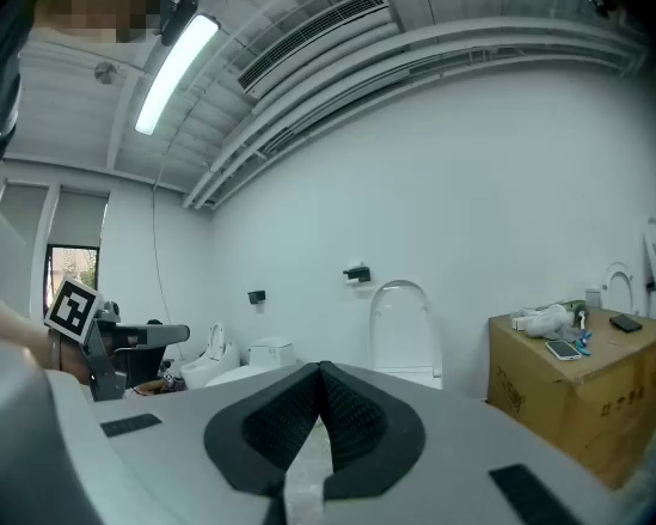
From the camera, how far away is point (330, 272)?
4.767 feet

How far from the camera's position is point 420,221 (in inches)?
45.01

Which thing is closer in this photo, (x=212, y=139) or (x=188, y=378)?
(x=188, y=378)

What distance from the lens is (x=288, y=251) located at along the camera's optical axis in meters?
1.704

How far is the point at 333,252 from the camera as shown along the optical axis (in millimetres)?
1453

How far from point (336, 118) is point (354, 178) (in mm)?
673

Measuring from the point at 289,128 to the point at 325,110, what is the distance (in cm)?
40.0

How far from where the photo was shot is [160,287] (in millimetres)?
1781

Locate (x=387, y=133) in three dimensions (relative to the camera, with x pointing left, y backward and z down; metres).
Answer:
(-0.501, -1.313, -1.074)

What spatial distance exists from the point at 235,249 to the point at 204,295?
860 millimetres

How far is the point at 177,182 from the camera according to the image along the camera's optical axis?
80.46 inches

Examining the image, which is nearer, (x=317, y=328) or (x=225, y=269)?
(x=317, y=328)

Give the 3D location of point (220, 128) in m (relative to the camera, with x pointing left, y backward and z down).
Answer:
(1.208, -1.637, -1.566)

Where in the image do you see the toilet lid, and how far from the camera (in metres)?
[403, 327], 0.931 metres

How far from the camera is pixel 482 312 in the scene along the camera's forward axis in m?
0.891

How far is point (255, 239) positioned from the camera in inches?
78.33

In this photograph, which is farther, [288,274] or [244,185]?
[244,185]

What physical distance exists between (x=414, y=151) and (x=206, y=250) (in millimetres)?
2889
